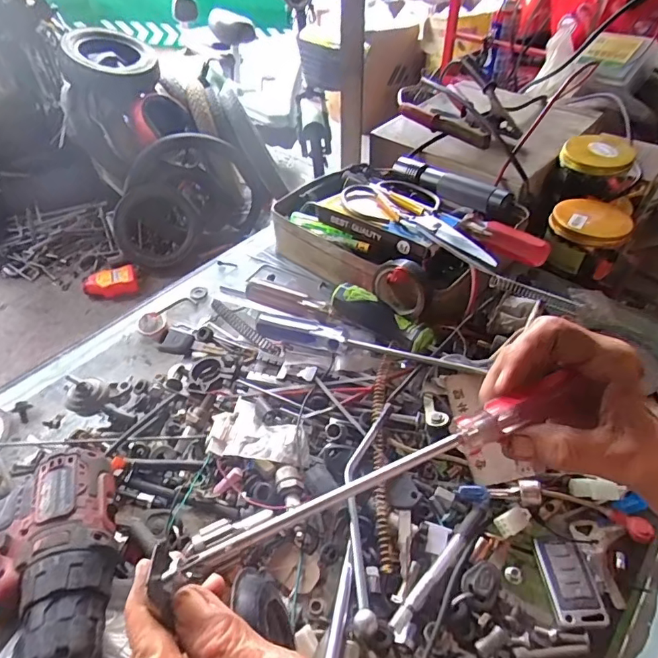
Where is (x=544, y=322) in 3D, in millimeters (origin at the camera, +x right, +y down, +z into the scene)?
(117, -3, 265)

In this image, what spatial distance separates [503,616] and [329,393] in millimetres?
205

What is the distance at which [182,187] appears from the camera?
7.662ft

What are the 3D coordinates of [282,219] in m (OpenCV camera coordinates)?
(-0.054, -0.126, 0.563)

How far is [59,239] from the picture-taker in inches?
90.15

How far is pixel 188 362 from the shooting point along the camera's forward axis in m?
0.48

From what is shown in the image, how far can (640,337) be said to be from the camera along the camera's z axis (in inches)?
20.30

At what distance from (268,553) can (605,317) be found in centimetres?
42.1

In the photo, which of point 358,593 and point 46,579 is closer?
point 46,579

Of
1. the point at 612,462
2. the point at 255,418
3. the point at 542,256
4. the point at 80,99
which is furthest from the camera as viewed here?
the point at 80,99

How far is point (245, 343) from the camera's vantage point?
49.0 centimetres

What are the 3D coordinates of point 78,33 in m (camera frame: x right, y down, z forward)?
(-1.116, -1.317, 2.191)

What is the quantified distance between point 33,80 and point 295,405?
248.8 cm

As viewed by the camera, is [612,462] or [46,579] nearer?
[612,462]

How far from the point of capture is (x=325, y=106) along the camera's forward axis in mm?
2658

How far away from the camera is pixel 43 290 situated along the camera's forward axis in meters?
2.09

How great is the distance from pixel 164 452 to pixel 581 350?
0.32m

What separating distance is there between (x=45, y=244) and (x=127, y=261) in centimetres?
41.0

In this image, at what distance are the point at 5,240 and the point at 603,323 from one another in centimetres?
256.3

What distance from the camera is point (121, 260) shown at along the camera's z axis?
2238 mm

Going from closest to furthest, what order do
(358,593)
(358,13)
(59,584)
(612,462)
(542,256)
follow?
(612,462) < (59,584) < (358,593) < (542,256) < (358,13)

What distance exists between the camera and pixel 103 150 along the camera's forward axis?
212.7cm
